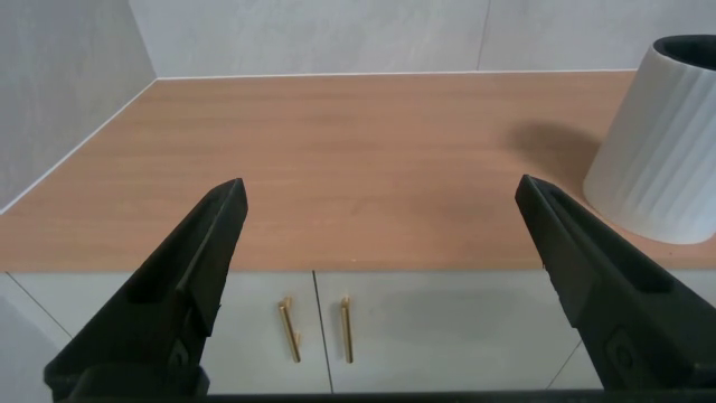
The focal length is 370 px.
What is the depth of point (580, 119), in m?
0.709
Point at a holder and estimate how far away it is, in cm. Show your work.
Location: (660, 146)
Edge pixels: (649, 49), (649, 239)
Apparent size = 239 - 49 = 190 px
Real size ≈ 22.5 cm
Distance = focal length × real size / apparent size = 370 × 22.5 / 190 = 43.8 cm
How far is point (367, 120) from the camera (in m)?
0.713
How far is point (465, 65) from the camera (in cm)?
90.3
